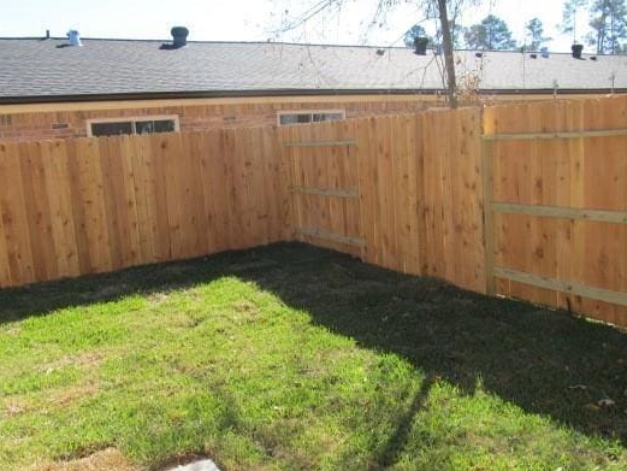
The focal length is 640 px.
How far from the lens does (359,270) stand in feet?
23.8

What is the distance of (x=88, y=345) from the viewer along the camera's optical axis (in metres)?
5.28

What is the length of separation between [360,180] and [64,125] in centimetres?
551

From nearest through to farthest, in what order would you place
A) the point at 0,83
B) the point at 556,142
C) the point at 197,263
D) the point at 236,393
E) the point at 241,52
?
the point at 236,393, the point at 556,142, the point at 197,263, the point at 0,83, the point at 241,52

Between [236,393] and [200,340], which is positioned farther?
[200,340]

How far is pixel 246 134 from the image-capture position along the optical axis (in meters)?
9.16

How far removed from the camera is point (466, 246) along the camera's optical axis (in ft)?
19.8

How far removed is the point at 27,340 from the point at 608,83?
17.3 metres

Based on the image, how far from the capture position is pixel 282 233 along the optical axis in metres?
9.57

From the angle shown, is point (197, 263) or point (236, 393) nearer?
point (236, 393)

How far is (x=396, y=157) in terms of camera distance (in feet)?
22.5

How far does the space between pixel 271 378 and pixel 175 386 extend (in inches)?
25.3

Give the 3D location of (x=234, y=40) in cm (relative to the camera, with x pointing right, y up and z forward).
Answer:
(-203, 497, 1621)

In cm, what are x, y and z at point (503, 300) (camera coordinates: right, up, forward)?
(167, -57, 563)

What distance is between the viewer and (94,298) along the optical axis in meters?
6.88

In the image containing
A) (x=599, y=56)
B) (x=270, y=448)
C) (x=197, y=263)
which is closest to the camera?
(x=270, y=448)

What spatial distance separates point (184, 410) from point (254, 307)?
2.24 m

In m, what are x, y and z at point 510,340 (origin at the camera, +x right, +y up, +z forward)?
(1.43, -0.76, 4.65)

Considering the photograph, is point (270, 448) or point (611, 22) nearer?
point (270, 448)

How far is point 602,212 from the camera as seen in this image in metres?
4.73

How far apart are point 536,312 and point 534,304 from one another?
262 millimetres

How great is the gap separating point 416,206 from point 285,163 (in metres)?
3.18

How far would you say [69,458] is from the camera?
339 cm
